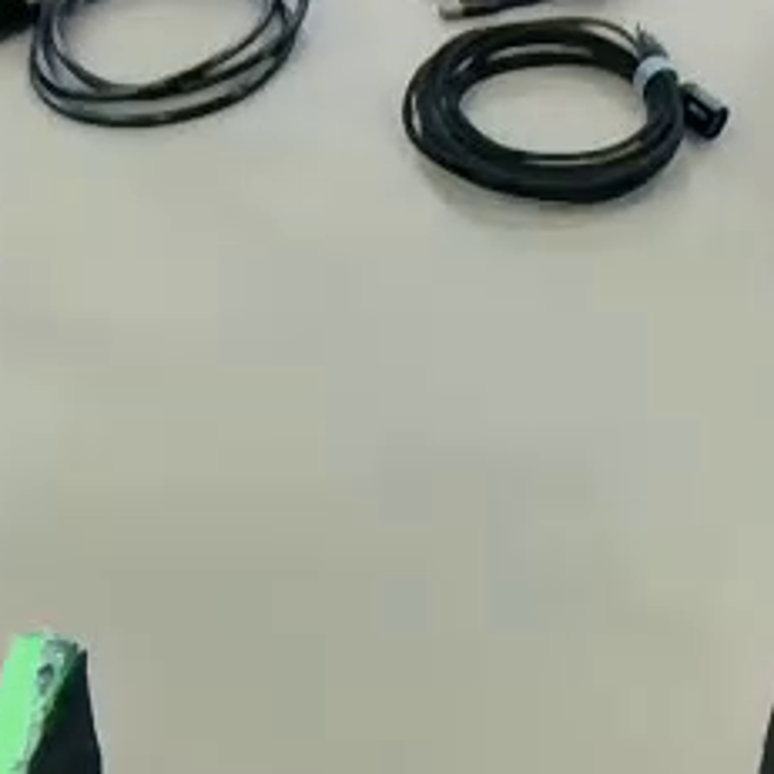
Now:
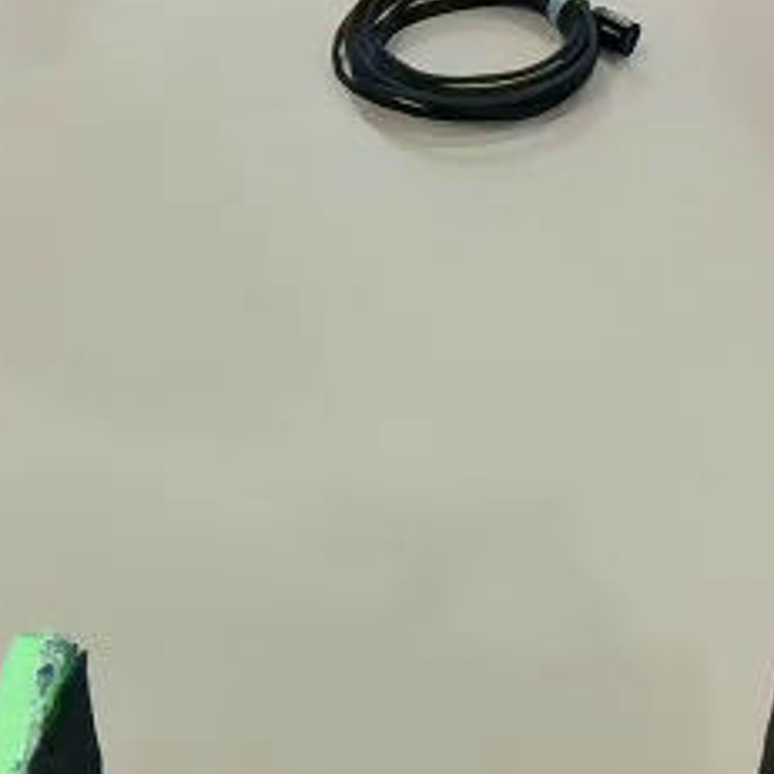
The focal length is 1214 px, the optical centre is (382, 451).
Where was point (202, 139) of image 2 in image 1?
[258, 187]
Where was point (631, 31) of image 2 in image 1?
[718, 115]
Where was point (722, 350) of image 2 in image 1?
out of view
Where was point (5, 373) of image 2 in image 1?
[29, 434]
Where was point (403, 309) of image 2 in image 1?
[447, 412]
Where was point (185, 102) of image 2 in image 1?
[245, 141]
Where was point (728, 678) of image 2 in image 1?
out of view
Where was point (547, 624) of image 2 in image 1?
out of view
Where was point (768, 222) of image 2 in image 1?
out of view
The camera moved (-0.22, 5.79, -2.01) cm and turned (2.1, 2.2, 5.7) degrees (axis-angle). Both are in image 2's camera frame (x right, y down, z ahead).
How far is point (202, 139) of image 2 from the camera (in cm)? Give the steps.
Match in image 1: (258, 187)
Lens distortion: too large to triangulate
Estimated depth ≈ 57.9 cm
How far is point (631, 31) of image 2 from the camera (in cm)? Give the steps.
Match in image 1: (718, 115)
Lens distortion: too large to triangulate
Estimated depth ≈ 58.4 cm
